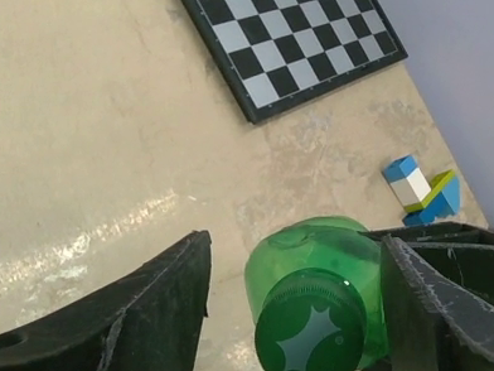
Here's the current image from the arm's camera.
<question>Which of the image's two halves, right or left, should you print if you want the blue-and-white block at pixel (405,176) in the print?</question>
<answer>right</answer>
<question>Pushing the blue-and-white block at pixel (405,176) rightward: does that bring it nearer the image centre?</question>
<answer>no</answer>
